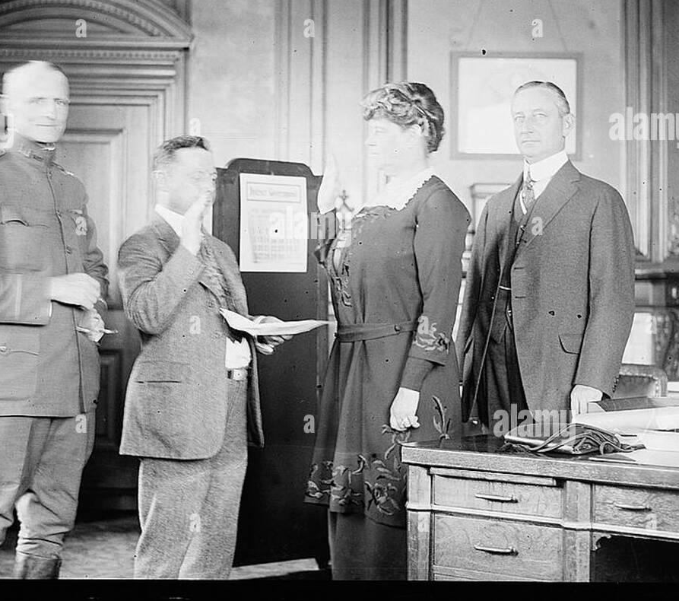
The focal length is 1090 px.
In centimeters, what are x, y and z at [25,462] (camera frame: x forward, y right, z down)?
(309, -89, 46)

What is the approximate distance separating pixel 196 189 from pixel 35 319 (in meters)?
0.59

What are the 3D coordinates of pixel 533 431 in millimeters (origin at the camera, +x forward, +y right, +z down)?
(3135, 553, 374)

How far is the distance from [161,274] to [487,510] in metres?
1.12

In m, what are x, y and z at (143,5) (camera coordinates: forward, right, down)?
(3.17, -0.58, -0.87)

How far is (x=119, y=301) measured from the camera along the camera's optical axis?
313cm

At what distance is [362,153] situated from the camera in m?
3.17

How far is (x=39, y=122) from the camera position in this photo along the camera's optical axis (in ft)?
10.3

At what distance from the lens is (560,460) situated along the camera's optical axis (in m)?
2.87

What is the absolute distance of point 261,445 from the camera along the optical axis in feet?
10.4

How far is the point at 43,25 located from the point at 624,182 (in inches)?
69.6

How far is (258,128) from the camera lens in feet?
10.4

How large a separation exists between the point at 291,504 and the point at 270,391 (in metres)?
0.33

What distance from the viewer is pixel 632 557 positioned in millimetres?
3063

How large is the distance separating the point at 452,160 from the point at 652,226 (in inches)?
24.3

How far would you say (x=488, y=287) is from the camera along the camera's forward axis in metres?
3.16

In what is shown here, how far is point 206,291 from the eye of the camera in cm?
313

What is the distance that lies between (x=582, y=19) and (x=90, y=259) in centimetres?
161
